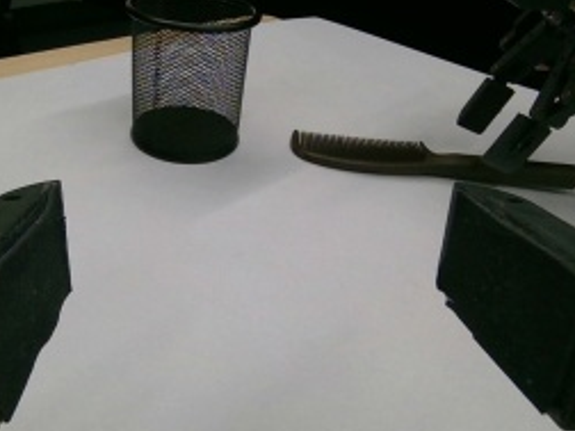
I want to know how far pixel (532, 379) is from the camera. I need it in m. Tell me briefly.
=> Around 0.09 m.
What distance separates pixel (85, 122) from the camera (m)? Tell me briefly.
=> 0.37 m, roughly.
Depth estimate for pixel (144, 99), please. I need it in m. Tell me briefly.
=> About 0.33 m.
What's the difference between how far pixel (370, 119) is and how far pixel (165, 279) is from the camera (m)? Tell me briefly.
=> Depth difference is 0.21 m.
Farther one, pixel (172, 258) or pixel (354, 213)? Tell me briefly.
=> My answer is pixel (354, 213).
How far off is pixel (172, 258) from pixel (370, 119) (m)? Tell me briefly.
=> approx 0.26 m
What's the straight distance from pixel (532, 379) over to pixel (354, 213) (m)? Tell me briefly.
=> Just about 0.25 m.
